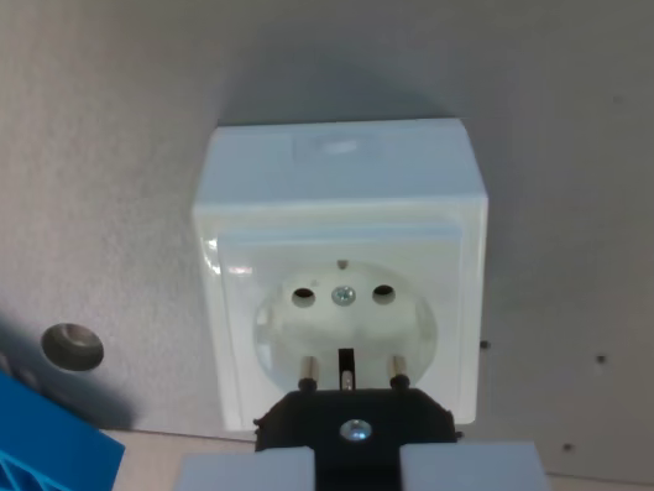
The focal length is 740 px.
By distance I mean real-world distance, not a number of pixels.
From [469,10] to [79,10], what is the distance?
9.2cm

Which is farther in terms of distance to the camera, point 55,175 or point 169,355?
point 169,355

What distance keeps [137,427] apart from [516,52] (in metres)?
0.163

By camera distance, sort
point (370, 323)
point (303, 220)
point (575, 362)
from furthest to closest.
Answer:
point (575, 362)
point (370, 323)
point (303, 220)

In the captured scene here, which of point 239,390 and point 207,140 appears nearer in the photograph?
point 239,390

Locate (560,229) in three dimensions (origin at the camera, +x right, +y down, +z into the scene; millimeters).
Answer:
(64, -4, 203)

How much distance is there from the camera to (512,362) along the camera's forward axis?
0.226 m

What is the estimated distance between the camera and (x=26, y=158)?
0.198m

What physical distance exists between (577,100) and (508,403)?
99mm

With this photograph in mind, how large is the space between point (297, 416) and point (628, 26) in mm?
125

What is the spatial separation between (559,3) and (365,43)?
4.6 centimetres

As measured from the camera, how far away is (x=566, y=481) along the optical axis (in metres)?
0.250

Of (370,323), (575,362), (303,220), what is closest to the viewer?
(303,220)

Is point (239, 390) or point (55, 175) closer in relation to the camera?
point (239, 390)

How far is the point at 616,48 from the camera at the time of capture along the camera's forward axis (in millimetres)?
179

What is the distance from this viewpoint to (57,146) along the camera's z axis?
7.70 inches

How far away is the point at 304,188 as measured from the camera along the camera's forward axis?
6.23 inches

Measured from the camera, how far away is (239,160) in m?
0.171

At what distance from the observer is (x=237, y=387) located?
0.559 feet

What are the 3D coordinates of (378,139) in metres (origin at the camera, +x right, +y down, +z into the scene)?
(0.013, -0.026, 0.179)

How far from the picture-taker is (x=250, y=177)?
16.3 centimetres

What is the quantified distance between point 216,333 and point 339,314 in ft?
0.104

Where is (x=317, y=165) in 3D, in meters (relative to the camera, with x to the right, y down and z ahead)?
(-0.002, -0.018, 0.168)
